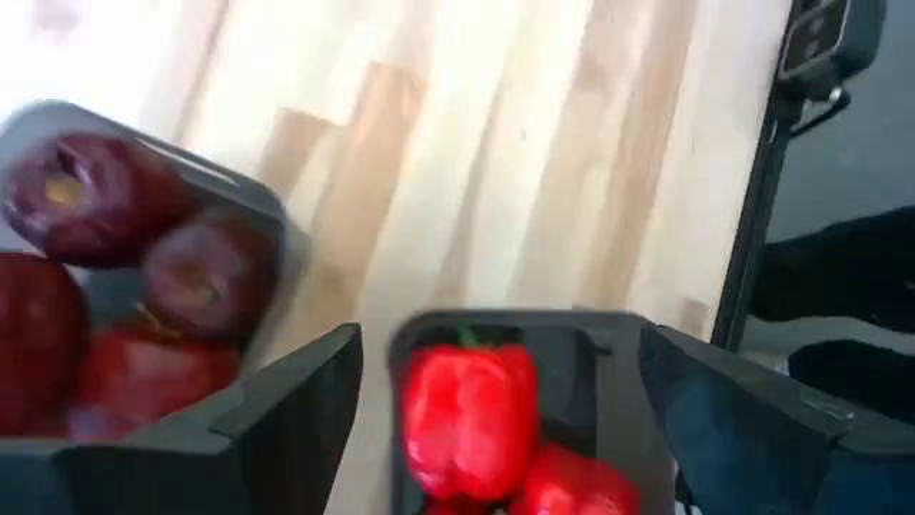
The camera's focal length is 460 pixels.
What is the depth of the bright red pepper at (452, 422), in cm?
22.8
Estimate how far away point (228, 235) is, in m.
0.224
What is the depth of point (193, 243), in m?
0.219
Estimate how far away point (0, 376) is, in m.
0.178
